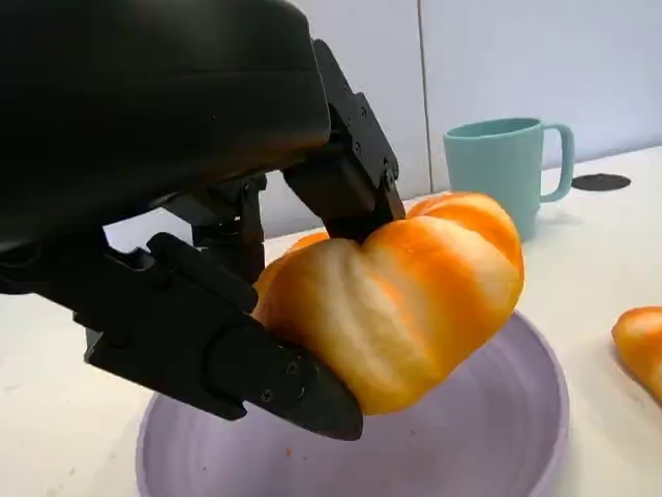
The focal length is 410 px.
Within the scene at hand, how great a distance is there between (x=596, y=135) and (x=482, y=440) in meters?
0.499

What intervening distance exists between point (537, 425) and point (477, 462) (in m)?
0.031

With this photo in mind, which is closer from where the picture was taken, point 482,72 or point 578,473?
point 578,473

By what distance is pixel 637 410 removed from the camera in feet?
0.640

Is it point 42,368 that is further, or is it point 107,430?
point 42,368

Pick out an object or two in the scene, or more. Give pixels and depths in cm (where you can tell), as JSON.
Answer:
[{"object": "mug", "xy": [502, 166], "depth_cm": 33.0}, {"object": "bread", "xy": [398, 301]}]

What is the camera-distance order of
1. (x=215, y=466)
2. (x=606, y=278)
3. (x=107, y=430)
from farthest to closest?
(x=606, y=278) > (x=107, y=430) > (x=215, y=466)

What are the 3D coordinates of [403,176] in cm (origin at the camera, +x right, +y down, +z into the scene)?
(8.5, -9.4, 51.8)

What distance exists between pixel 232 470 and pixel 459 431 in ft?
0.368

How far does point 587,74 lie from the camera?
0.484 metres

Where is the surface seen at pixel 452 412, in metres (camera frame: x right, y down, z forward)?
(0.059, 0.083, 0.207)

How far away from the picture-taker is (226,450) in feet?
0.683

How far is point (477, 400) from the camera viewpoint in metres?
0.209

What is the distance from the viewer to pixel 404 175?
517 mm

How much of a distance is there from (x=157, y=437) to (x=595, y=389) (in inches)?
8.79

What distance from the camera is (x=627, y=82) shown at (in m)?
0.497

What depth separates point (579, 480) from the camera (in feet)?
0.555

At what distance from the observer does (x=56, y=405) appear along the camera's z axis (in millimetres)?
273
